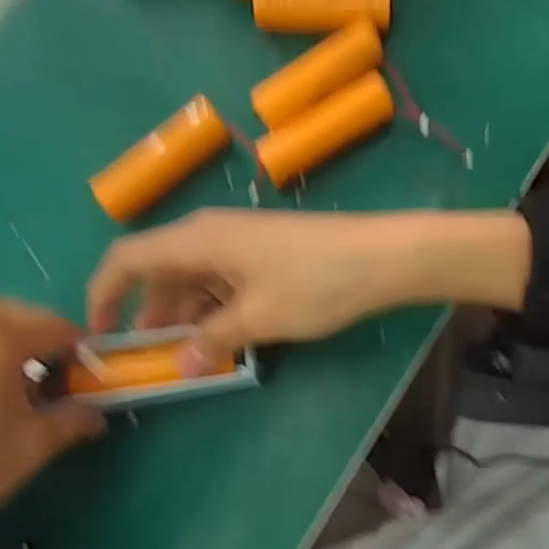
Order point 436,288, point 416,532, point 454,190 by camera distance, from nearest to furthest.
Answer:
1. point 436,288
2. point 454,190
3. point 416,532

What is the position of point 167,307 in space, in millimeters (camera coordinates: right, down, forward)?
(-48, 17, 292)

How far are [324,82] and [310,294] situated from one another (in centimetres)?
13.8

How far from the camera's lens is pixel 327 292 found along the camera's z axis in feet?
0.72

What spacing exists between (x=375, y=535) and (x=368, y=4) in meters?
0.35

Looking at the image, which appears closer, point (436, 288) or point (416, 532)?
point (436, 288)

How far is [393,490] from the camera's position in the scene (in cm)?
46.5

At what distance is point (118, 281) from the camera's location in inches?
10.32

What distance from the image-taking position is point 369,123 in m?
0.30

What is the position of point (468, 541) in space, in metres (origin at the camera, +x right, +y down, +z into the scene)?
(0.135, 0.187, 0.376)

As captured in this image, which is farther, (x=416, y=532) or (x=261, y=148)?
(x=416, y=532)

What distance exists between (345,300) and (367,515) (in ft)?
0.95

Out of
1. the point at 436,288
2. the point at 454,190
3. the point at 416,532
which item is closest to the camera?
the point at 436,288

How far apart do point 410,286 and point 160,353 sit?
0.12 meters

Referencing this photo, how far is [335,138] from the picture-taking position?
0.30m

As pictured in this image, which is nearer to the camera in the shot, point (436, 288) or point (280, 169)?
point (436, 288)

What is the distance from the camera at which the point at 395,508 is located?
448 millimetres

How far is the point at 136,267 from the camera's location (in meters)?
0.26

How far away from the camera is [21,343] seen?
9.09 inches

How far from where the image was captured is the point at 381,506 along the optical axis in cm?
44.8

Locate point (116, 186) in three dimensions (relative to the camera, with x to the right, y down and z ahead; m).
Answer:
(-0.073, -0.040, 0.311)

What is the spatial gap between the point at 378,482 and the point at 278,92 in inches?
12.65
